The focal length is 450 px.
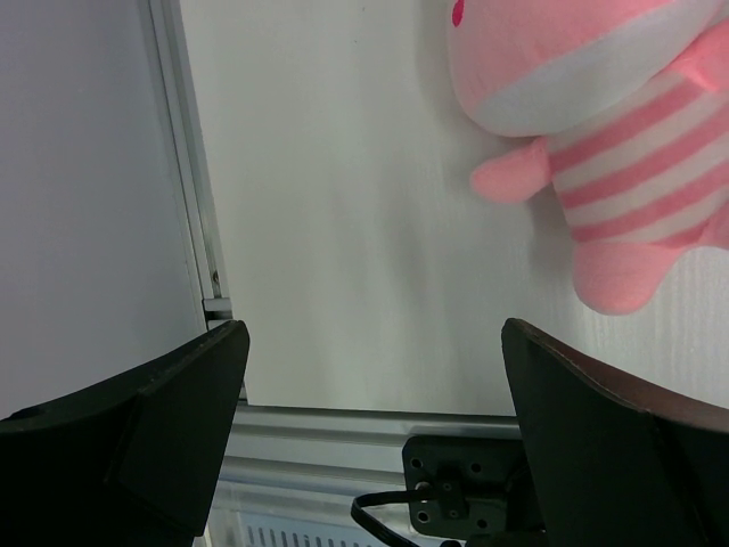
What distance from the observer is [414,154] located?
274mm

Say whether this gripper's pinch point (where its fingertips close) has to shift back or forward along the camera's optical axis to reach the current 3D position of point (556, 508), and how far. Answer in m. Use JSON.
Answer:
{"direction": "back", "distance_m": 0.045}

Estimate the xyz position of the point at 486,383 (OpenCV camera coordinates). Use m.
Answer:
(0.074, 0.070, 0.284)

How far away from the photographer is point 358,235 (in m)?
0.30

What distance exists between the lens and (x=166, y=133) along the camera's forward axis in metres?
0.36

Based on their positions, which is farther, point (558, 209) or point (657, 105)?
point (558, 209)

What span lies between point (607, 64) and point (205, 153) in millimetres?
269

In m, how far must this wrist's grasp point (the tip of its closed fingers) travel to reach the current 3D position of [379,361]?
0.16

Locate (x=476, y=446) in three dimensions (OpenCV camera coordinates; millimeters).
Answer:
(69, 112, 289)

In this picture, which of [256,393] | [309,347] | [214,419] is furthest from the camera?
[256,393]

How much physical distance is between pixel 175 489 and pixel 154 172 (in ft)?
1.10

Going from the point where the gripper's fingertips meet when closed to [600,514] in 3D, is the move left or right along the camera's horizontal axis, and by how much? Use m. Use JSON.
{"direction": "right", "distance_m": 0.043}

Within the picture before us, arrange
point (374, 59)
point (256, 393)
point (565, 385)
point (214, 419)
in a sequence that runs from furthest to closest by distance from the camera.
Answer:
point (256, 393) > point (374, 59) > point (214, 419) > point (565, 385)

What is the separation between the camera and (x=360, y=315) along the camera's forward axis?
0.31 metres

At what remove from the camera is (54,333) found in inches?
11.85

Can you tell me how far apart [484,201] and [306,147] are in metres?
0.12

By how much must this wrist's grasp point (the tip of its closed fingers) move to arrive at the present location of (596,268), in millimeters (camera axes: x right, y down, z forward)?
(105, -22, 58)

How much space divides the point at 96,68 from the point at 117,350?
0.712 ft

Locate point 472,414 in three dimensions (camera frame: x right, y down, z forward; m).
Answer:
(0.067, 0.092, 0.291)

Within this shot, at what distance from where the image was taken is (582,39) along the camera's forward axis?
0.526 ft

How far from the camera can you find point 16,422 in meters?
0.07

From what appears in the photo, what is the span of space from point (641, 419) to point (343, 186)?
0.807 ft

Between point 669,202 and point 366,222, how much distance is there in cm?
16.8

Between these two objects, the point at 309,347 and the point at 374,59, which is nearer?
the point at 374,59

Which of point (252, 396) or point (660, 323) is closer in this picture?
point (660, 323)

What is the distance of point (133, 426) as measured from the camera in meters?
0.08

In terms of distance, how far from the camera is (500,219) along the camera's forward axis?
0.26 metres
